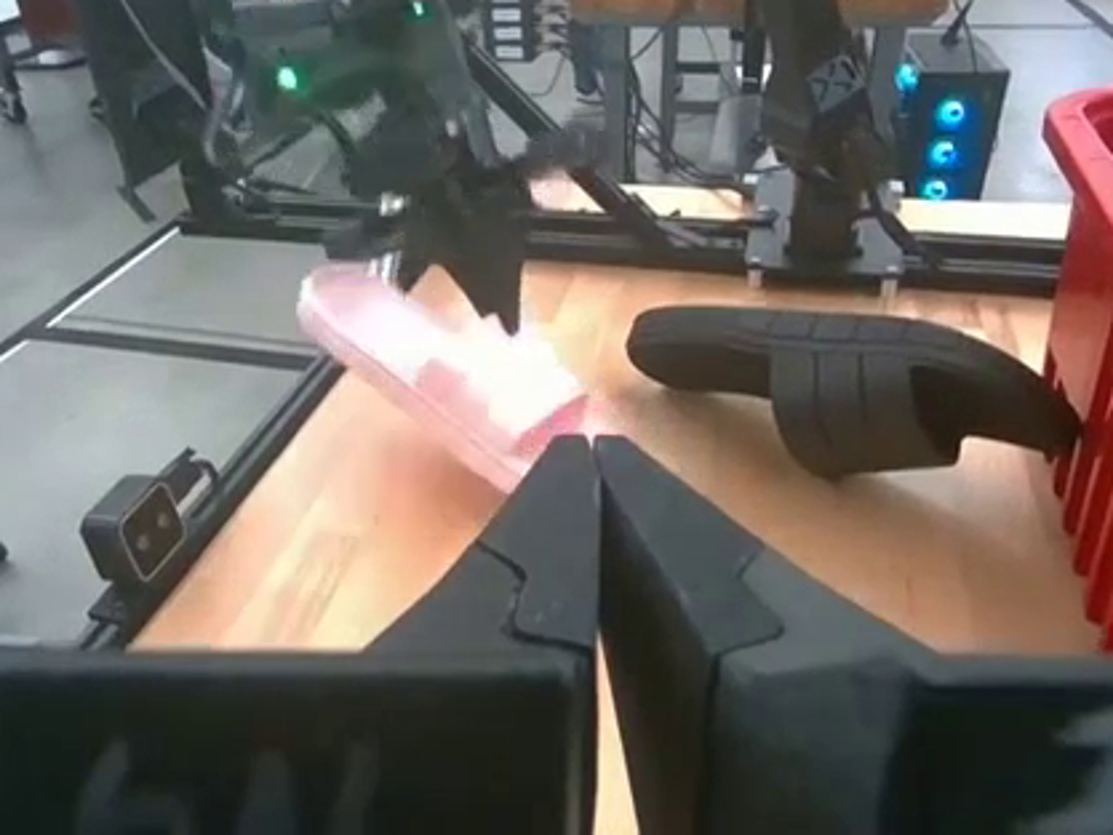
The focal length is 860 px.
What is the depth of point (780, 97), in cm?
67.0
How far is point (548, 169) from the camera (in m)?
0.480
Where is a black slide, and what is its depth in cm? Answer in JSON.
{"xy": [887, 385], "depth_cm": 45.0}
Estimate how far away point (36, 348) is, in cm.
252.4
